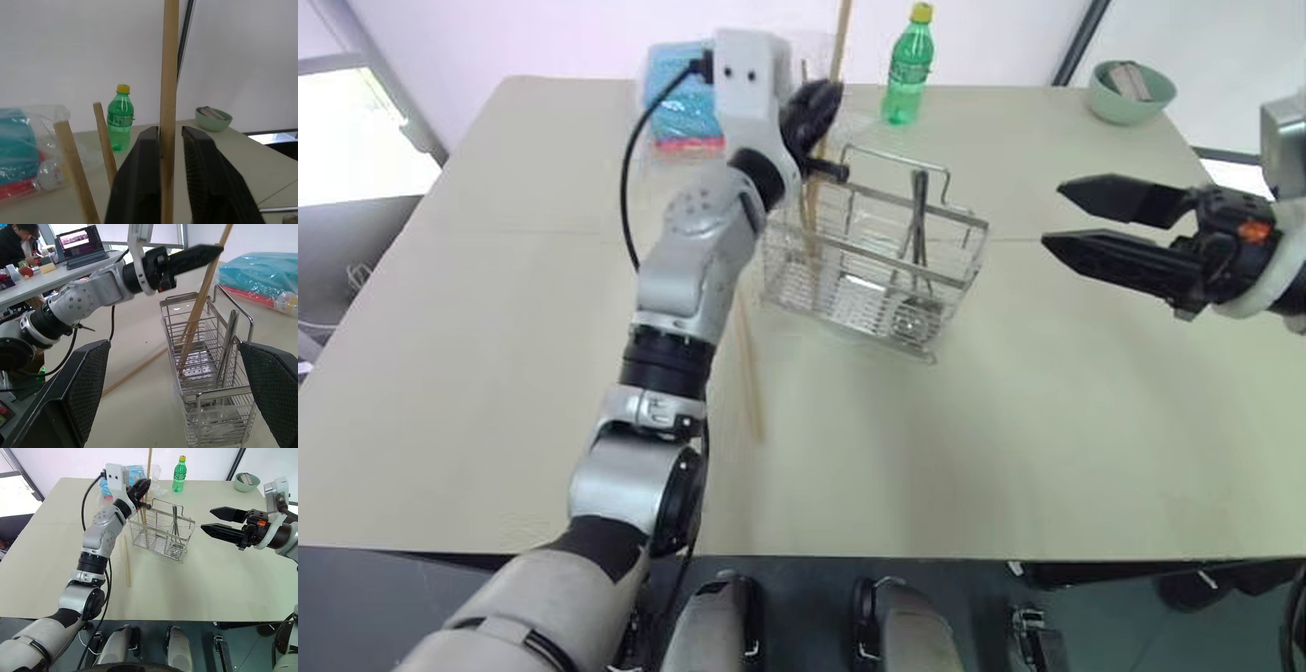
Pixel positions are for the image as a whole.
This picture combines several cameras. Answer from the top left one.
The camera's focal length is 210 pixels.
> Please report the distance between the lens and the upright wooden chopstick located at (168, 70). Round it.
Looks like 10 cm.
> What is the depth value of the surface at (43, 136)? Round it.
Somewhere near 35 cm.
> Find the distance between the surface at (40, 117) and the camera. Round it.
About 38 cm.
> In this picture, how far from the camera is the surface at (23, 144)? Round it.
It's about 31 cm away.
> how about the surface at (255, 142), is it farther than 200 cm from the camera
No.
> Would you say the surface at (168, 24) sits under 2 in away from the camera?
No.
